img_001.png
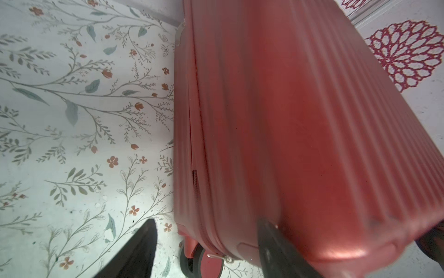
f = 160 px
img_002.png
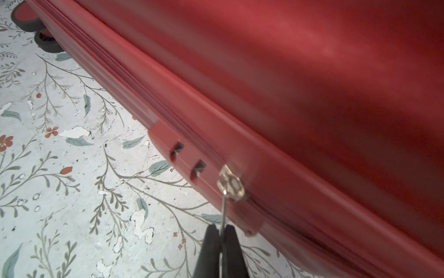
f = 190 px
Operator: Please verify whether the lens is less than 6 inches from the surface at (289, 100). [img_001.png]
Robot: yep
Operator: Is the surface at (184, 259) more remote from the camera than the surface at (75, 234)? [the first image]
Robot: yep
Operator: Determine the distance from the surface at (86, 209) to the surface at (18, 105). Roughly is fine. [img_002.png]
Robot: 7 inches
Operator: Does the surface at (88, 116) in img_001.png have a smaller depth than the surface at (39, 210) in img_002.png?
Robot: nope
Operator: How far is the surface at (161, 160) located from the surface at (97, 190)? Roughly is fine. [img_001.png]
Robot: 4 inches
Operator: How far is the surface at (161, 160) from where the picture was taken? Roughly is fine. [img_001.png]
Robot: 11 inches
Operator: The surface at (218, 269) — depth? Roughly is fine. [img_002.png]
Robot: 3 inches
